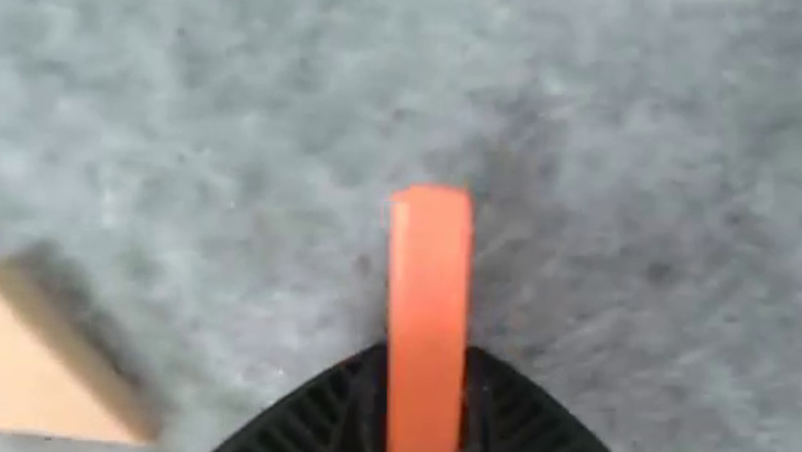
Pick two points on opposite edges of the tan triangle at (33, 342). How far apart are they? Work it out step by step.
Real size ≈ 2.1 cm
Opposite edges: (25, 432), (39, 291)
Size in pixels = √((39 - 25)² + (432 - 291)²) = 142 px
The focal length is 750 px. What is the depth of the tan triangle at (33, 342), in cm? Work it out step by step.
Depth = focal length · real size / size in pixels = 750 · 2.1 / 142 = 11.1 cm
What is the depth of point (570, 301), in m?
0.117
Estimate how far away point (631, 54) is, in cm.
10.4
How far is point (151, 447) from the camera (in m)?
0.124
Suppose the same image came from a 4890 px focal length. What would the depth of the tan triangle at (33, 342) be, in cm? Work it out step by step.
Depth = focal length · real size / size in pixels = 4890 · 2.1 / 142 = 72.3 cm
